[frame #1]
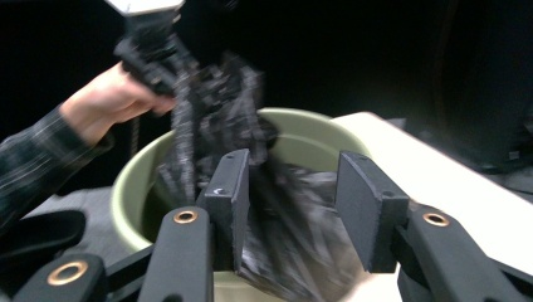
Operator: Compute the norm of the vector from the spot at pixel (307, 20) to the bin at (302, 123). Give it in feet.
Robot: 3.6 feet
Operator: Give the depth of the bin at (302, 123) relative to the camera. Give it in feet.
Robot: 1.0 feet
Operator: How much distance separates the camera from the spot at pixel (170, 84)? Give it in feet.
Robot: 1.0 feet
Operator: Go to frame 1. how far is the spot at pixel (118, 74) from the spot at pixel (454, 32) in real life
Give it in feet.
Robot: 5.2 feet
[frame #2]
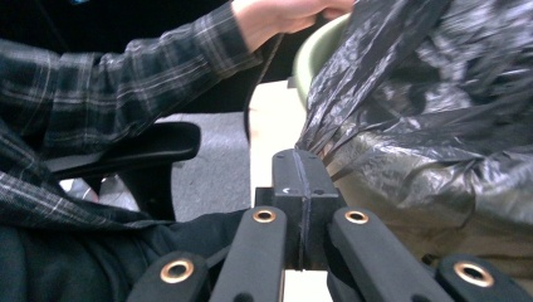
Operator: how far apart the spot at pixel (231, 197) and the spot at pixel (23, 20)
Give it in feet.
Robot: 3.2 feet
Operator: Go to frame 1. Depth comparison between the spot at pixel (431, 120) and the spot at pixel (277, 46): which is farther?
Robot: The spot at pixel (431, 120)
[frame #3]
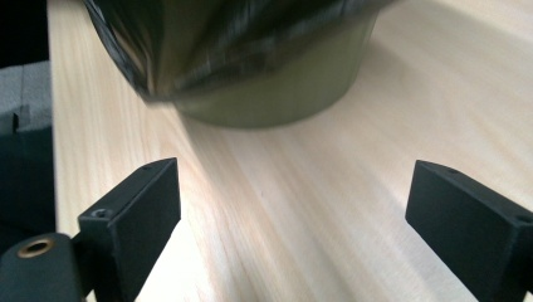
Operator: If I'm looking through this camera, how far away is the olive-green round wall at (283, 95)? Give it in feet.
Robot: 0.5 feet
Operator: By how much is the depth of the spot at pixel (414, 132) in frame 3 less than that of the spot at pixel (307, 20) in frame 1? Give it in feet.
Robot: 3.5 feet
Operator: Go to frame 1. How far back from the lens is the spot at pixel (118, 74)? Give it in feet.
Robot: 1.0 feet
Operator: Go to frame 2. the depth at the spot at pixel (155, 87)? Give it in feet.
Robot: 1.1 feet
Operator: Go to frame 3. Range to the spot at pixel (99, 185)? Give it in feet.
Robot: 0.5 feet
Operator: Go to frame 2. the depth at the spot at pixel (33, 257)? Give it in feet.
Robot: 0.9 feet
